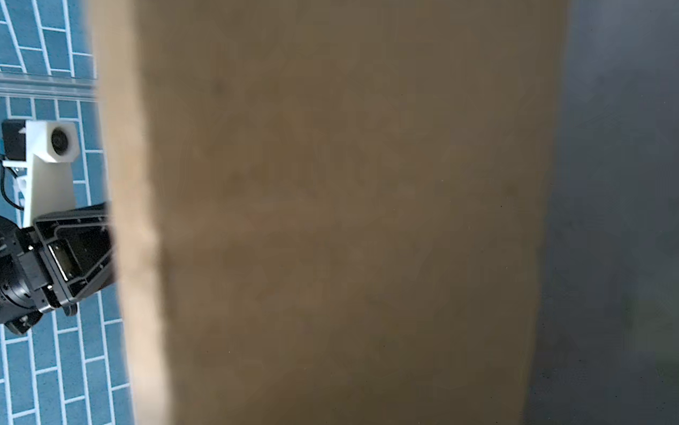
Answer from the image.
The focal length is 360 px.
Query: Can you tell how far the surface at (645, 243) is from the camera? No need to be exact.
Result: 7 cm
Query: Camera-to-surface at (584, 104) range? No need to be exact.
Result: 8 cm
Query: Am I right that the surface at (627, 379) is closer to the camera than the surface at (31, 209), or not?
Result: Yes
Query: Not the pixel distance, the real one: how far is the surface at (627, 379) from the surface at (652, 135)? No need to be exact.
Result: 4 cm
